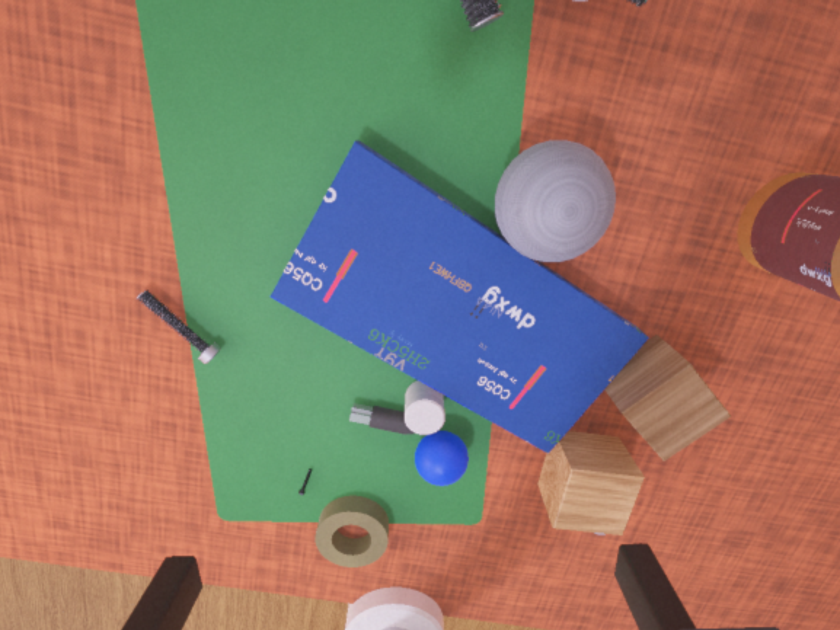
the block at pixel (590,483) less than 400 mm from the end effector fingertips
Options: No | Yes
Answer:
Yes
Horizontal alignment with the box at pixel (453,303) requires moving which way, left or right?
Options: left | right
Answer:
right
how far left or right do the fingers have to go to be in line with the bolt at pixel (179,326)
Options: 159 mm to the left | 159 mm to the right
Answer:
159 mm to the left
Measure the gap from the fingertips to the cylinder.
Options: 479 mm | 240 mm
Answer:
240 mm
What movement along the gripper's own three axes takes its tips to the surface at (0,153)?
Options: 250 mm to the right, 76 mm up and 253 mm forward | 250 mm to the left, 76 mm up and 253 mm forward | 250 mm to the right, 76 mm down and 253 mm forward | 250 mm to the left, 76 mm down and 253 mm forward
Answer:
250 mm to the left, 76 mm up and 253 mm forward
